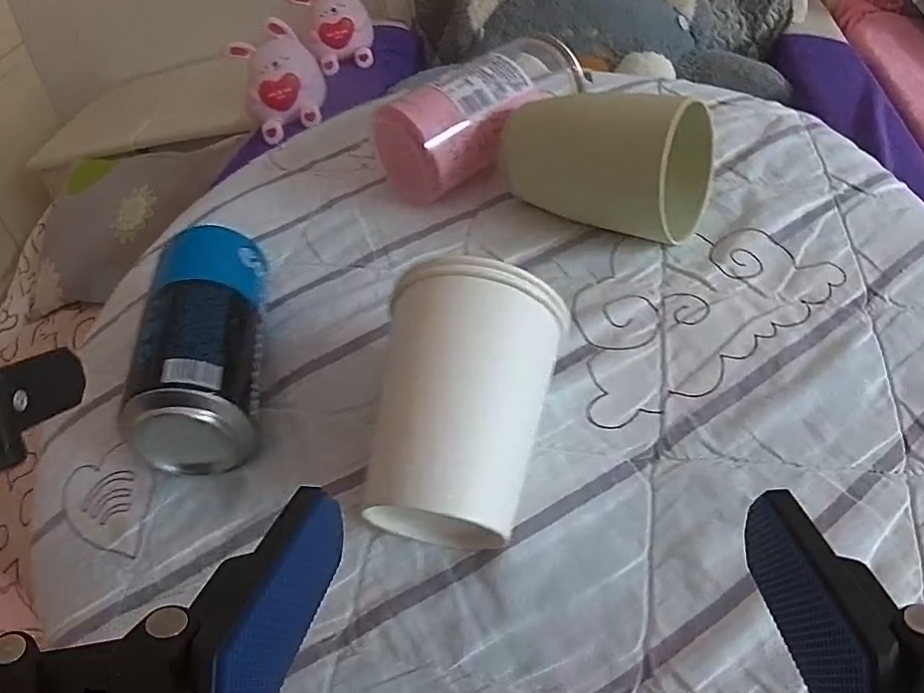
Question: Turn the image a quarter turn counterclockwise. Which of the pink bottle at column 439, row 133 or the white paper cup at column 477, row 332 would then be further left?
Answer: The pink bottle.

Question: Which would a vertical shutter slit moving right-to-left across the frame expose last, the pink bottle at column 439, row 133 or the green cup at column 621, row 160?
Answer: The pink bottle.

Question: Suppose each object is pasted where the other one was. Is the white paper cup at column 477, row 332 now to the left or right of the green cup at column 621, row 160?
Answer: Right.

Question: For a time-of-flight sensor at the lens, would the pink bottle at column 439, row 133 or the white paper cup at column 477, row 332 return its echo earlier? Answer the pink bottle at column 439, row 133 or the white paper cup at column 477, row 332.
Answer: The white paper cup.

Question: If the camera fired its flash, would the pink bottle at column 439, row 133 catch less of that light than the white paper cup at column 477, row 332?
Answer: Yes.

